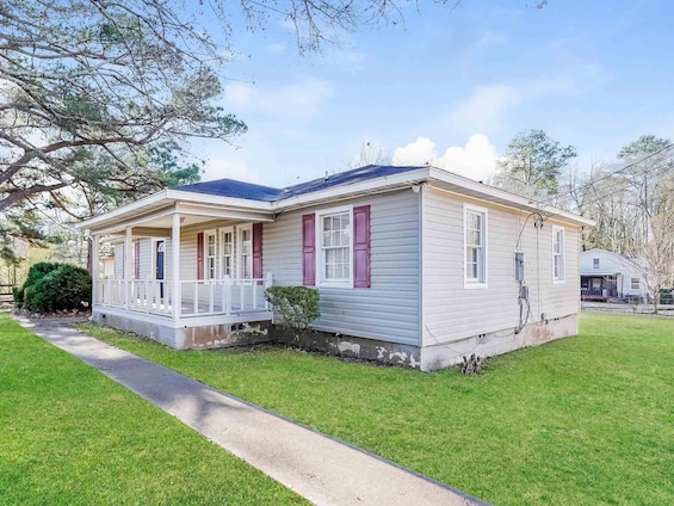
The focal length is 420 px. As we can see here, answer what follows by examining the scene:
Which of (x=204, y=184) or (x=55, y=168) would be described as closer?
(x=204, y=184)

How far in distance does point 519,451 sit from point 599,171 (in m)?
36.3

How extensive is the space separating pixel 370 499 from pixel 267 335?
6.81 metres

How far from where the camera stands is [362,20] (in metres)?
4.16

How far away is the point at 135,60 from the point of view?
5.59m

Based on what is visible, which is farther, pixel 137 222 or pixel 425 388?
pixel 137 222

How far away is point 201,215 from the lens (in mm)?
8262

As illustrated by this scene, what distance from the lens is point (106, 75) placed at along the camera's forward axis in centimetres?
722

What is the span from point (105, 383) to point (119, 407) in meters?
1.19

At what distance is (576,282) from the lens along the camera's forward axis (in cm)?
1222

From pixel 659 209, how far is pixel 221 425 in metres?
34.6

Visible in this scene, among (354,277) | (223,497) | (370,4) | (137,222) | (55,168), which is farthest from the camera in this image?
(55,168)

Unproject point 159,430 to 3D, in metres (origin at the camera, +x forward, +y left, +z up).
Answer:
(3.97, 1.71, -1.70)

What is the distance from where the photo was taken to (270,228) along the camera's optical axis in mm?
9601

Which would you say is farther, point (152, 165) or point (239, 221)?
point (152, 165)

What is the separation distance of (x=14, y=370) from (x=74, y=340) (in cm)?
296

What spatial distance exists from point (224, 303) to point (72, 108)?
7135 millimetres

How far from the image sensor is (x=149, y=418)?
429 cm

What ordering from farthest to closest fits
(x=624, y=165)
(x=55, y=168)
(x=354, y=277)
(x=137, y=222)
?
(x=624, y=165) > (x=55, y=168) > (x=137, y=222) > (x=354, y=277)

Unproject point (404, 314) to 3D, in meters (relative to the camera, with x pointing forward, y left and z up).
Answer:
(6.93, -1.12, -1.02)

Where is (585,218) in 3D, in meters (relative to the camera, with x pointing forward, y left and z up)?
(11.98, -7.01, 0.96)

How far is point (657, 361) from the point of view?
27.1ft

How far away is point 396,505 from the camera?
9.15 ft
